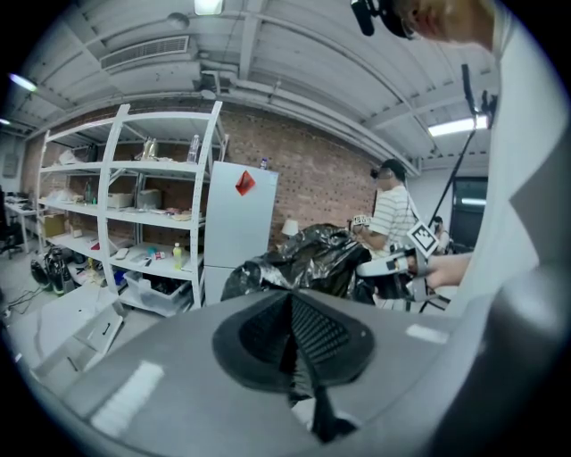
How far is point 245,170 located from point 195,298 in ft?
3.884

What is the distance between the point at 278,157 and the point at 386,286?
1832 millimetres

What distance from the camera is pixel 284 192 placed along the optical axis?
1.803 m

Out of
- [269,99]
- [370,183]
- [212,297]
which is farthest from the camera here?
[370,183]

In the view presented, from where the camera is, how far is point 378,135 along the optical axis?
6.783 feet

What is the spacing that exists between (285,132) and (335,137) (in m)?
0.902

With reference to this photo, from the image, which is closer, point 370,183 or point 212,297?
point 212,297

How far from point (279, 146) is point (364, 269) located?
1867 mm

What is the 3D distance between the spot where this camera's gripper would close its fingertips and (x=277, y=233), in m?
1.756

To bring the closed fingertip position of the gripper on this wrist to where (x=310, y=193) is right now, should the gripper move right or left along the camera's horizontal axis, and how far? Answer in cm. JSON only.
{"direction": "right", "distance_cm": 35.5}

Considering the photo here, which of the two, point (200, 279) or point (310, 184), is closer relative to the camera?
point (200, 279)

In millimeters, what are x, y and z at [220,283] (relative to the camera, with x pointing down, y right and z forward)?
(529, -586, 1079)

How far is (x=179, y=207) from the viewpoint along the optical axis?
4.528 feet

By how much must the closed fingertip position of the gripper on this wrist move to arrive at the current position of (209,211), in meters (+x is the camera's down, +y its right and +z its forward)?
(-0.151, -0.612, 0.858)

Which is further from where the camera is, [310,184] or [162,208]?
[310,184]

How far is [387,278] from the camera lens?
22.7cm

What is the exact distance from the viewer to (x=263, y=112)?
153.1 cm

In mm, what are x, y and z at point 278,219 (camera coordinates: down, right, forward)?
(-73, -104, 1833)

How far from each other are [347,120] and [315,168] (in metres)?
0.814

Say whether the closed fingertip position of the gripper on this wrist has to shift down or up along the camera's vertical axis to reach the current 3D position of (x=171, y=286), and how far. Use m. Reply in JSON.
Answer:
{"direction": "down", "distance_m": 0.522}

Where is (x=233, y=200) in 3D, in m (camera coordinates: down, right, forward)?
(-0.191, -0.420, 1.015)

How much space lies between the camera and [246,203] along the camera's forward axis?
105.6cm

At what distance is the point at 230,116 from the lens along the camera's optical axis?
1406 mm

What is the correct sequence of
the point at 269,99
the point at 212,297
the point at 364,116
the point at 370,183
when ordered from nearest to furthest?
1. the point at 212,297
2. the point at 269,99
3. the point at 364,116
4. the point at 370,183

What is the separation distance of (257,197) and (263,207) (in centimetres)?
9.6

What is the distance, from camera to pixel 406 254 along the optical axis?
0.210 m

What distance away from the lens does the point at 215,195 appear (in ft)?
3.165
